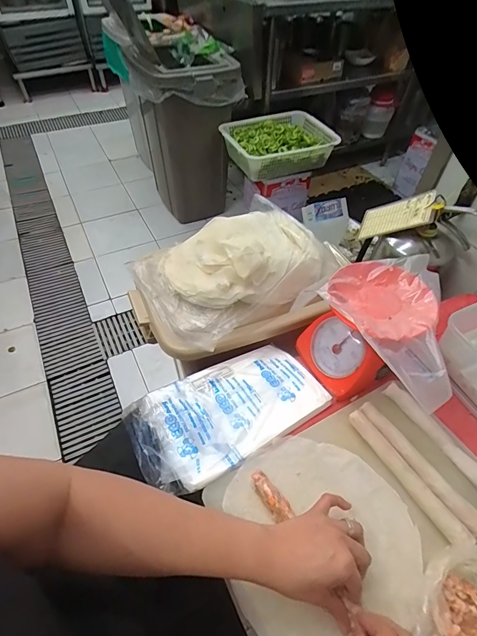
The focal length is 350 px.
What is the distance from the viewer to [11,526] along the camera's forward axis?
0.29m

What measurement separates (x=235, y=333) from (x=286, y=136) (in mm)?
1136

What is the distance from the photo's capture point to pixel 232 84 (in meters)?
1.48

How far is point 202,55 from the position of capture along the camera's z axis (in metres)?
1.56

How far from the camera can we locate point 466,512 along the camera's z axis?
47.4 centimetres

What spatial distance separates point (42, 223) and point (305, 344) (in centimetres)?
191.3

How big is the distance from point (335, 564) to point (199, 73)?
62.03 inches

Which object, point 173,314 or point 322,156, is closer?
point 173,314

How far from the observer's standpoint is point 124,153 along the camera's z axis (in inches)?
95.55

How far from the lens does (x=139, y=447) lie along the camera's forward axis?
511 millimetres

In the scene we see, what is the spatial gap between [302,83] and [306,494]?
1927 mm

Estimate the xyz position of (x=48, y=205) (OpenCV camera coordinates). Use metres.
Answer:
(-1.104, -0.652, 2.044)

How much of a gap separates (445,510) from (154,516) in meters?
0.39

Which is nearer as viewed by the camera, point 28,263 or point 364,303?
point 364,303

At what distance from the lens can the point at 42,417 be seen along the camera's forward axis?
129.1 cm

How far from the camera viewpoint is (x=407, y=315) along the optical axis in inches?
21.90

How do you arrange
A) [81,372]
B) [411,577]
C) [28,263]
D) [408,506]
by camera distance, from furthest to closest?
[28,263], [81,372], [408,506], [411,577]

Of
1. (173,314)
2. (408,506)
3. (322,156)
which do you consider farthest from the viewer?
(322,156)

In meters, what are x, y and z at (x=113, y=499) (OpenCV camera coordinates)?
(-0.122, 0.178, 0.341)

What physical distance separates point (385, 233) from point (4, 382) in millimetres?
1343

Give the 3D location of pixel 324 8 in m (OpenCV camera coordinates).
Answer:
(0.499, -1.792, 2.064)

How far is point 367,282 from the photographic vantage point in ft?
1.98

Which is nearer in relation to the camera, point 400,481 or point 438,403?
point 438,403
